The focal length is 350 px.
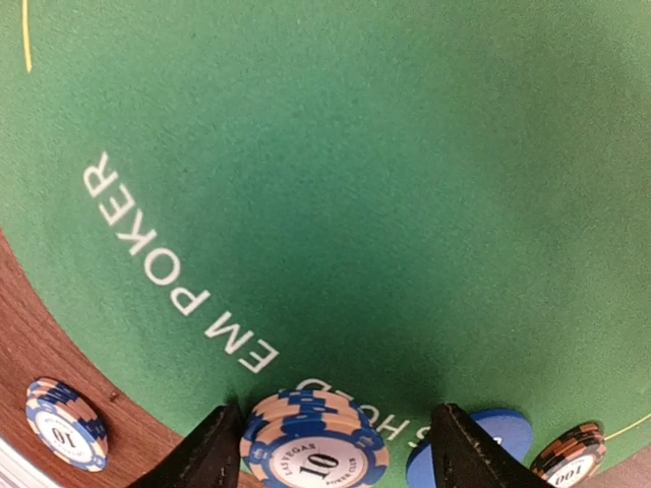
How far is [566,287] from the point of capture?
0.275 feet

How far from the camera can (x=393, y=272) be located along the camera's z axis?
0.081m

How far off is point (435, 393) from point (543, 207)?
61 mm

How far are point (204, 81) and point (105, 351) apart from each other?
8.4 centimetres

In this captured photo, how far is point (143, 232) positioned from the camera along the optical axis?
7.7 centimetres

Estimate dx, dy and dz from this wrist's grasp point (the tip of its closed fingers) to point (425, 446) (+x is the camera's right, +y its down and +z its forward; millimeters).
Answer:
(29, 12, 4)

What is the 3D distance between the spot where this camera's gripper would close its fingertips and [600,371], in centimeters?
9.9

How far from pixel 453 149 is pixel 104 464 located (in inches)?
6.30

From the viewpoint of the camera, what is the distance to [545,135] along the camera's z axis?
2.81 inches

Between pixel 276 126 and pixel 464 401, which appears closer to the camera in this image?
pixel 276 126

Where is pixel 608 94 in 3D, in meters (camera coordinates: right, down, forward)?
(0.077, -0.041, 0.067)

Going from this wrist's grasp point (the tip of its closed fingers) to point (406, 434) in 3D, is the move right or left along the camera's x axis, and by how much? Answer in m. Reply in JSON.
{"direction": "right", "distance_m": 0.023}

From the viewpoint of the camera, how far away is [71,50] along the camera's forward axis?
62mm

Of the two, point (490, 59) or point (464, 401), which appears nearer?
point (490, 59)

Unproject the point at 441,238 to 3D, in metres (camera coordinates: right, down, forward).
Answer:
(0.026, -0.001, 0.079)

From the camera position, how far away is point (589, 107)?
69mm

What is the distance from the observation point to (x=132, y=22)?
62mm

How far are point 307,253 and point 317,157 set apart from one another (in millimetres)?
22

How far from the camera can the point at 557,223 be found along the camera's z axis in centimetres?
7.8

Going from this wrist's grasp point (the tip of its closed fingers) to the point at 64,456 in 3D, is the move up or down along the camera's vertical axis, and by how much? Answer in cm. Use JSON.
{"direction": "down", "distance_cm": 3.6}

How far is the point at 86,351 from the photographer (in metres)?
0.088

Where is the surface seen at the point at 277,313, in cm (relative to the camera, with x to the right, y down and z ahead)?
(-1.3, 1.8, 8.3)

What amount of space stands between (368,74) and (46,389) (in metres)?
0.148

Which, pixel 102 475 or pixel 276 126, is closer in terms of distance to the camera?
pixel 276 126

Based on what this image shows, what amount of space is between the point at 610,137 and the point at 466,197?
0.050 m
